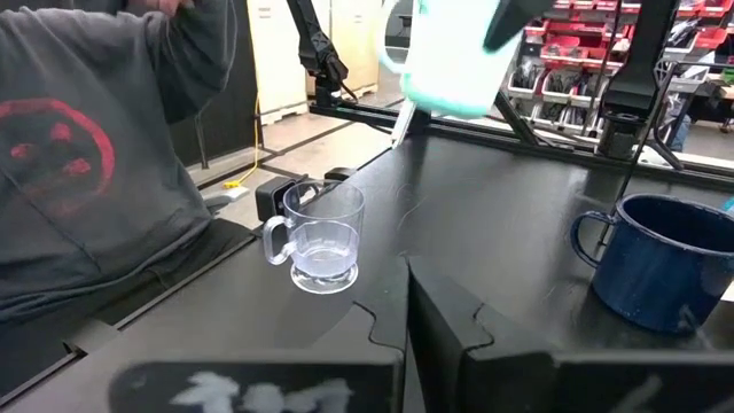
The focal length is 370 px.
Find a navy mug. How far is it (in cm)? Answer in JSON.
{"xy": [664, 258], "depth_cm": 29.1}
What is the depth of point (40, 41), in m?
0.54
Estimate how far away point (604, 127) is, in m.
0.63
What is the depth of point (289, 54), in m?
3.18
